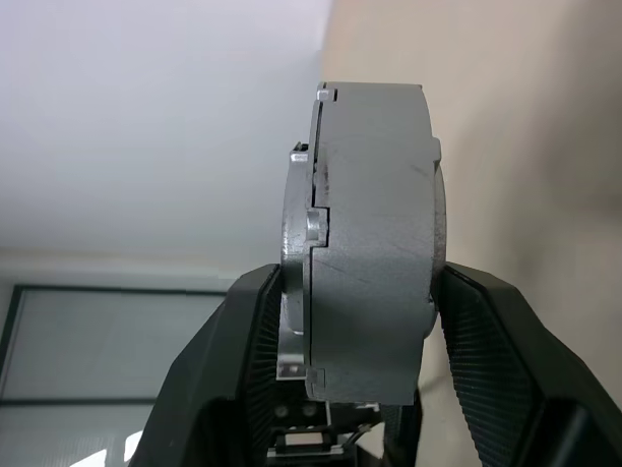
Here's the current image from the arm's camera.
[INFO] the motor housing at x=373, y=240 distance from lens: 8.6 centimeters
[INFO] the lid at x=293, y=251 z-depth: 9.4 centimeters
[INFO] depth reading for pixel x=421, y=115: 10.3 centimeters
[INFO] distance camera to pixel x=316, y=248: 8.6 centimeters
